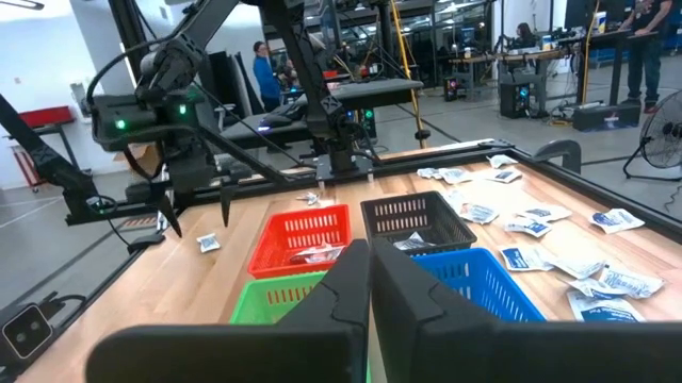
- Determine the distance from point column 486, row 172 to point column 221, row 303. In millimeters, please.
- 543 mm
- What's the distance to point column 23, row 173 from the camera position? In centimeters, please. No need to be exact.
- 361 cm
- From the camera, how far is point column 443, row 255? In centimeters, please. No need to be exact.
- 34 cm
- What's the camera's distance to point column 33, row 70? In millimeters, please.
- 3237 mm
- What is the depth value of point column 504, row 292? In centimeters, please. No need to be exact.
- 30 cm
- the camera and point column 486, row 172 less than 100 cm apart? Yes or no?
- Yes
